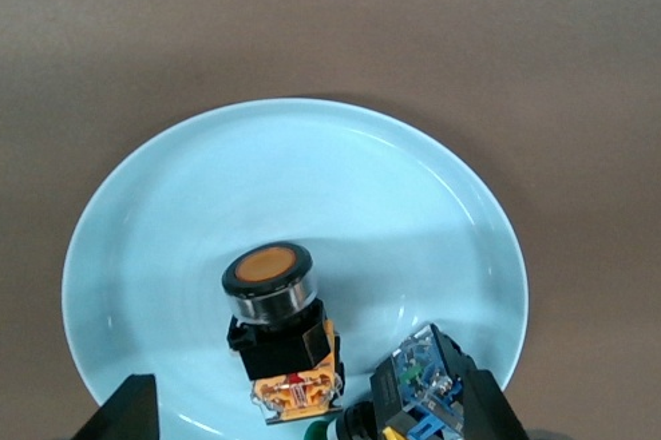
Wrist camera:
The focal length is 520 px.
- If you rotated this photo by 180 degrees, would the orange switch at (277, 328) be the lower of the two, compared with the green-capped switch at (391, 421)?
- Yes
- If I exchange the positions of the orange switch at (277, 328) and the green-capped switch at (391, 421), which way does the orange switch at (277, 328) travel in this photo, right or left?
- Right
- Sweeping your gaze down the frame from its upper edge, which would you notice first, the green-capped switch at (391, 421) or the orange switch at (277, 328)?
- The orange switch
- Is a rightward move in the image the correct choice for getting from the orange switch at (277, 328) to the green-capped switch at (391, 421)?
- Yes
